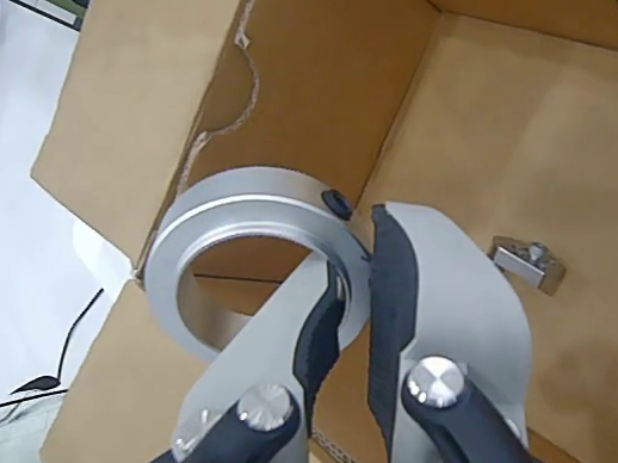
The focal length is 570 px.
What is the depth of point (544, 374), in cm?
33.3
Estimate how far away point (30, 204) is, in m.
2.00
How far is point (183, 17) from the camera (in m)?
0.31
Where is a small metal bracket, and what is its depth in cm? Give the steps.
Position in the image: (527, 261)
Edge pixels: (493, 242), (562, 278)
Size in pixels = √((562 − 493)² + (278 − 242)²) = 78 px
True size ≈ 4.5 cm
Depth = focal length × true size / size in pixels = 570 × 4.5 / 78 = 32.9 cm
